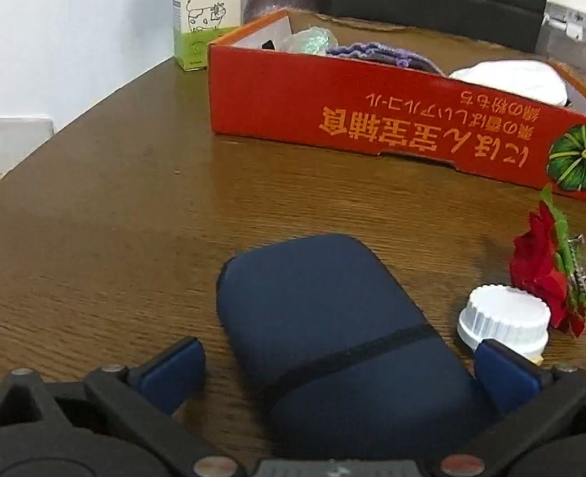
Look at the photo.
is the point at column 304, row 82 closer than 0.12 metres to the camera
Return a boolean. false
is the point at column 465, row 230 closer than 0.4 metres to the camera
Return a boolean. true
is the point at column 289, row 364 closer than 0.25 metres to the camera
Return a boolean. true
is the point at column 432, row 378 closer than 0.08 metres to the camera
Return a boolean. false
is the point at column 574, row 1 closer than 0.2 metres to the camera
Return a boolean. false
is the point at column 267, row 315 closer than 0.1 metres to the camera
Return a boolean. false
